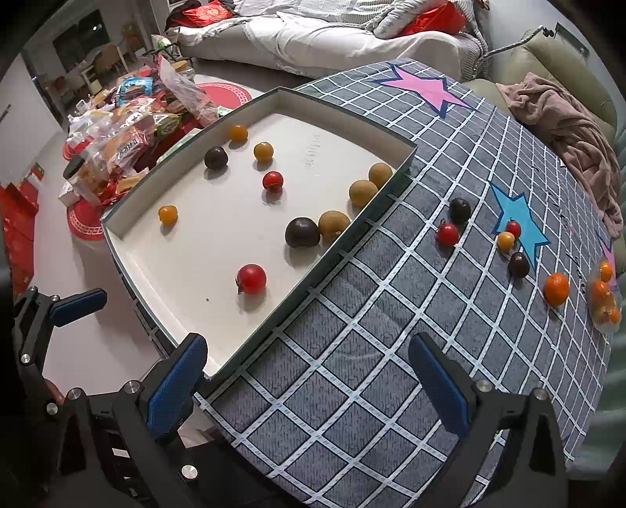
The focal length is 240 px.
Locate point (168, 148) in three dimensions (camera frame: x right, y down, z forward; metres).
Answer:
(-0.354, -0.302, 0.485)

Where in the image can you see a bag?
(605, 297)

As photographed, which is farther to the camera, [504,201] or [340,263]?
[504,201]

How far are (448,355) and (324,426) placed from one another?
117mm

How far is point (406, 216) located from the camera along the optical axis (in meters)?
0.22

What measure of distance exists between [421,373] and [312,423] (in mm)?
109

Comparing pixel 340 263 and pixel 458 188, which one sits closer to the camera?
pixel 340 263

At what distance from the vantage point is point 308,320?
18.6cm

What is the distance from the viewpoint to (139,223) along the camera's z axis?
22.2 centimetres

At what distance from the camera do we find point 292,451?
145 mm

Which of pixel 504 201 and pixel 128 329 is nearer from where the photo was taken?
pixel 504 201

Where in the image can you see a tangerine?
(556, 288)

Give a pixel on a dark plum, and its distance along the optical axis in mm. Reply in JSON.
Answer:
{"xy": [460, 210], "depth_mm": 205}

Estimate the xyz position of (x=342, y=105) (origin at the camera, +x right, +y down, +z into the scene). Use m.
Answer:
(0.053, -0.242, 0.299)

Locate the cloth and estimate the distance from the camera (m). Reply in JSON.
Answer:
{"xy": [352, 313], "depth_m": 0.187}

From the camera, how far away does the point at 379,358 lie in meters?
0.17

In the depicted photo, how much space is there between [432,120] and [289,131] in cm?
23.0

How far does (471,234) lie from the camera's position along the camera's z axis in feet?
0.70

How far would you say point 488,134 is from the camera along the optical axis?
0.29m

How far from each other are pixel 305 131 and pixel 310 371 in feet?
0.87

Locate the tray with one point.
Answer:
(313,266)

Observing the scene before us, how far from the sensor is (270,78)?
4.289ft
